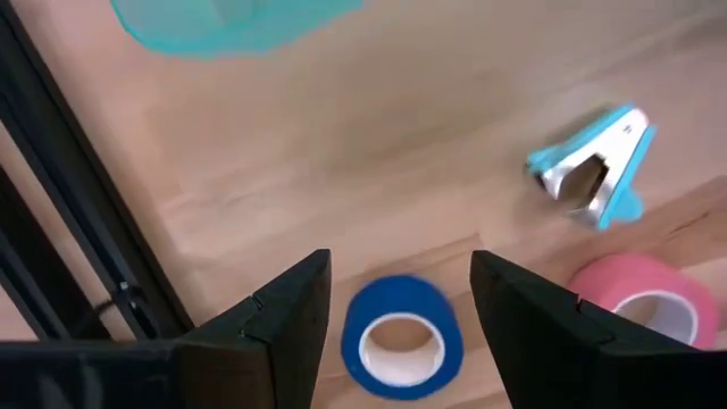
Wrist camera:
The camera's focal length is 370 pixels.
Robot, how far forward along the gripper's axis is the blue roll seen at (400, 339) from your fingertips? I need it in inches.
3.1 inches

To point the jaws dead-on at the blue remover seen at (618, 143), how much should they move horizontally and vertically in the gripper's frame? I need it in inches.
right by 4.1 inches, then up by 1.0 inches

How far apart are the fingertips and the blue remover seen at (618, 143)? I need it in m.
0.127 metres

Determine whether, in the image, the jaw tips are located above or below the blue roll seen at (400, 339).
above

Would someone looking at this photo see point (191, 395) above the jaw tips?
no

